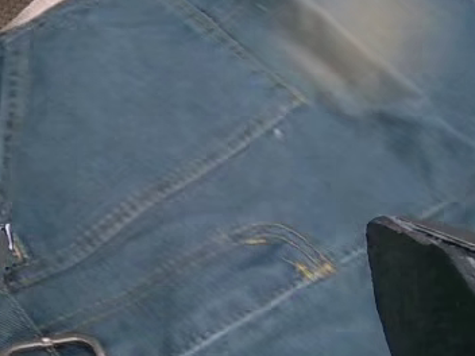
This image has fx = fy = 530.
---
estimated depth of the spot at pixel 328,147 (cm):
32.5
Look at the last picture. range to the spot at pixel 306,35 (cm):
38.0
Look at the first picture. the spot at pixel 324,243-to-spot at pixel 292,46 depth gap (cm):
8.9
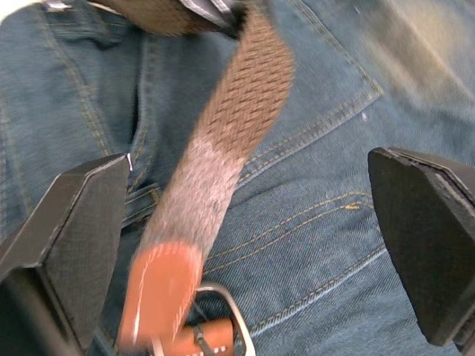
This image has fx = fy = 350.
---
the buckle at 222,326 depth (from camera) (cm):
15.3
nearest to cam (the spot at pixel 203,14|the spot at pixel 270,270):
spot at pixel 203,14
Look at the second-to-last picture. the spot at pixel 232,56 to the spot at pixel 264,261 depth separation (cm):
8.9
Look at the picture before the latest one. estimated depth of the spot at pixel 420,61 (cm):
39.5
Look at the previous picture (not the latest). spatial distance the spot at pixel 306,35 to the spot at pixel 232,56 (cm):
5.9
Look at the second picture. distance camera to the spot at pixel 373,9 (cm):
31.2
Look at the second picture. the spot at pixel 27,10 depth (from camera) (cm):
18.4
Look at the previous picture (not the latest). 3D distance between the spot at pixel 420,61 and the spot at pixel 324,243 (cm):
18.1
